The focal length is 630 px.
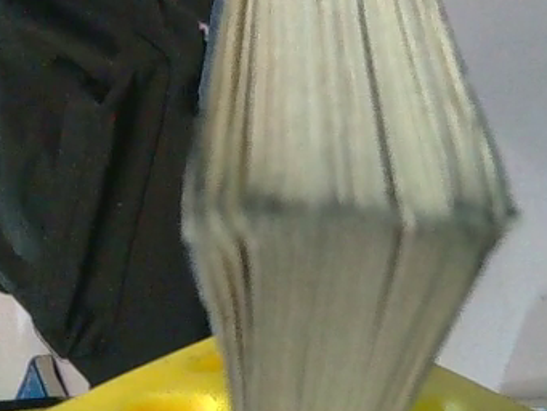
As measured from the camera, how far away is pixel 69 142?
0.40 m

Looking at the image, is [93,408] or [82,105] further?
[82,105]

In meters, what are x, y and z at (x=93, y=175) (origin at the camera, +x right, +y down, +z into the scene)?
(-0.112, -0.019, 0.397)

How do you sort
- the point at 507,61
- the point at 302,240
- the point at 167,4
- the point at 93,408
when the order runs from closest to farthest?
the point at 302,240 → the point at 93,408 → the point at 507,61 → the point at 167,4

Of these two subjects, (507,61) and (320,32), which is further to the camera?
(507,61)

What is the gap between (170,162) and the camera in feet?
1.23

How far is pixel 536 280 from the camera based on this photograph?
0.26m

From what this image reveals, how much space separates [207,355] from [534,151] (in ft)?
0.69

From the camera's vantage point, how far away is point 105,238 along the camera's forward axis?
0.42m

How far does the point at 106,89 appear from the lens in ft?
1.26

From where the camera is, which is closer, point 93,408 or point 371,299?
point 371,299

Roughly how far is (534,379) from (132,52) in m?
0.27

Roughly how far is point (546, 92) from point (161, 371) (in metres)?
0.22

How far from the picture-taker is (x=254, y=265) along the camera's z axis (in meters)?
0.05

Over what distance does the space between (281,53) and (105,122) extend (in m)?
0.34

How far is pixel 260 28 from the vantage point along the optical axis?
5.5cm

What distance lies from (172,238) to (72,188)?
77 mm

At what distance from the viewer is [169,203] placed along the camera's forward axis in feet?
1.25

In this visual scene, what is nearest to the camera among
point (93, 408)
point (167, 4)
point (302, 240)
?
point (302, 240)

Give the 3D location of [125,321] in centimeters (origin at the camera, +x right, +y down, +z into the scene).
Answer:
(-9.8, 7.6, 43.0)

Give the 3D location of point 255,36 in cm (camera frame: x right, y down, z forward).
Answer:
(-0.2, -1.5, 5.5)

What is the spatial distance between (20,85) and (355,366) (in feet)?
1.38

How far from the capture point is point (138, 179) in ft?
1.27
